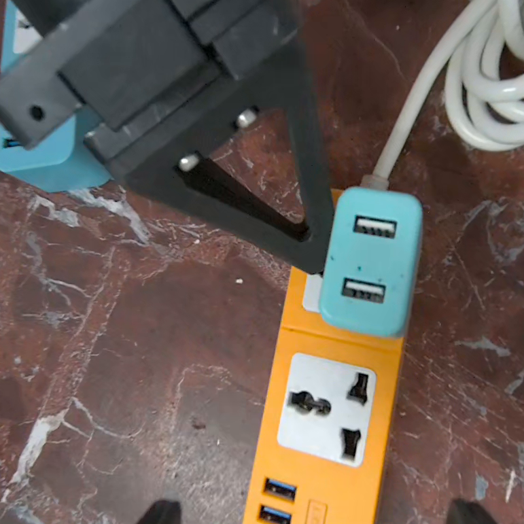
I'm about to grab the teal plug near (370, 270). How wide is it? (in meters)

0.026 meters

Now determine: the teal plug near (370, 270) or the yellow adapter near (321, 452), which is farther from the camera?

the yellow adapter

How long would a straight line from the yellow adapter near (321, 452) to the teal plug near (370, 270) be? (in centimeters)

7.7 centimeters

